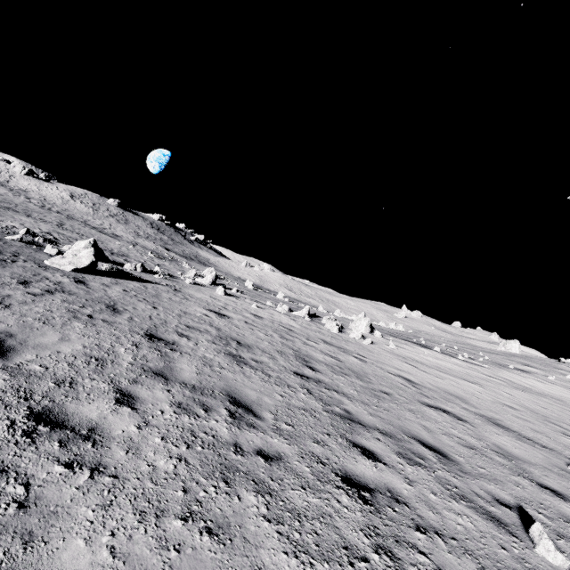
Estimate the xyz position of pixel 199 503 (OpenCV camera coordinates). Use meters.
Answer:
(-0.89, 2.27, 2.95)

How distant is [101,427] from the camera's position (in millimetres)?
3594

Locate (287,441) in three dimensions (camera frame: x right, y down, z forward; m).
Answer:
(0.04, 2.53, 4.61)

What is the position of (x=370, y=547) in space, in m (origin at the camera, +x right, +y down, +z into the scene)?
(0.93, 2.84, 3.08)

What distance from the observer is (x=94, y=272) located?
14055 millimetres

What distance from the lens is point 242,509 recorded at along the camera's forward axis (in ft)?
9.98

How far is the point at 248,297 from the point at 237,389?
19516mm

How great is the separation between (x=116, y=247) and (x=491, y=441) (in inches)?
1400

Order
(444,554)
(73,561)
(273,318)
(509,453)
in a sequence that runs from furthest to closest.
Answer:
1. (273,318)
2. (509,453)
3. (444,554)
4. (73,561)

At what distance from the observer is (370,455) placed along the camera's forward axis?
4949mm

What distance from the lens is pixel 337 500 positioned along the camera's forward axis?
3625 mm

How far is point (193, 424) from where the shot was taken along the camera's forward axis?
4273 mm

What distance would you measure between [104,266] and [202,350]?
37.5ft

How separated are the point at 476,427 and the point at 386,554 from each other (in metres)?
6.70

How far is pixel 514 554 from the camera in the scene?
11.9ft

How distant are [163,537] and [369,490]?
2.80 metres

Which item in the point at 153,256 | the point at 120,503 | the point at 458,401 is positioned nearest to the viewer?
the point at 120,503

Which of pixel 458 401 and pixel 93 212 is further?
pixel 93 212

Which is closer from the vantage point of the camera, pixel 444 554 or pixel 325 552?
pixel 325 552

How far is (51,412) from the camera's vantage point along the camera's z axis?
357 centimetres

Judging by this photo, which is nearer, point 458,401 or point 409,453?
point 409,453

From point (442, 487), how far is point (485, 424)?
17.5 feet

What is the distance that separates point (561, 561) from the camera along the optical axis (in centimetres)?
369
